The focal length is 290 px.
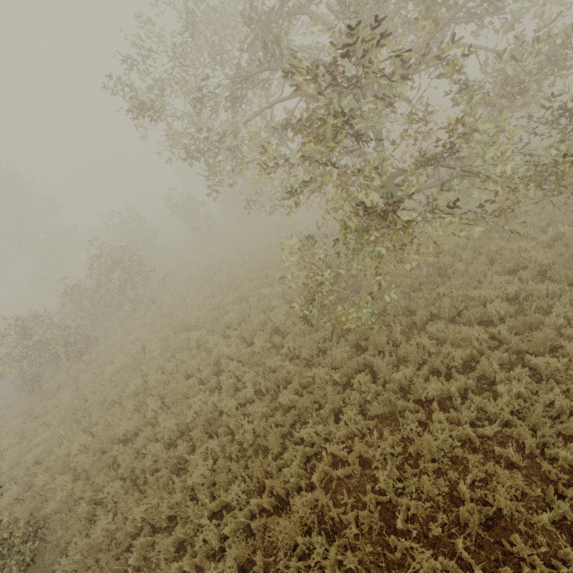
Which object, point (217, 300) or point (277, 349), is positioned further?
point (217, 300)

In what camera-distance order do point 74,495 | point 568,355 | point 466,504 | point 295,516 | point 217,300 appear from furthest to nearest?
point 217,300, point 74,495, point 568,355, point 295,516, point 466,504

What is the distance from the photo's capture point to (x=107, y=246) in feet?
51.2

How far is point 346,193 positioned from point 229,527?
22.3 ft

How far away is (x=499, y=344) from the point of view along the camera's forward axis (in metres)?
6.75

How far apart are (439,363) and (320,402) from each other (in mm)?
2890

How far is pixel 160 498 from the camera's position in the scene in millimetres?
6336

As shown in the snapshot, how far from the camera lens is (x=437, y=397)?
6176mm

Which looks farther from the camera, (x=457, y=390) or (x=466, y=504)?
(x=457, y=390)

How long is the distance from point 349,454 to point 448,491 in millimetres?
1724

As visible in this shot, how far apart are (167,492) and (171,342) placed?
559cm

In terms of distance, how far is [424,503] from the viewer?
4.91 meters

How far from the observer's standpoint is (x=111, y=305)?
15734 millimetres

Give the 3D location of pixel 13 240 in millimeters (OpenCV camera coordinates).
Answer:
(-23209, -3925, 24391)

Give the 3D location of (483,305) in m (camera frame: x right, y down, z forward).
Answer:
(5.38, 0.52, 7.80)

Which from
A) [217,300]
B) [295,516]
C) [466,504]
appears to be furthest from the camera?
[217,300]

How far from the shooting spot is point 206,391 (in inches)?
325

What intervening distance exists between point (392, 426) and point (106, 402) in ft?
31.1

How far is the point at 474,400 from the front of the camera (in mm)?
5652

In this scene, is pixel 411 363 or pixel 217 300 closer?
pixel 411 363

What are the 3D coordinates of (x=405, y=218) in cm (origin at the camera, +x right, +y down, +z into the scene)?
(205, -119, 496)

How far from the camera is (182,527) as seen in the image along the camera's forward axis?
230 inches
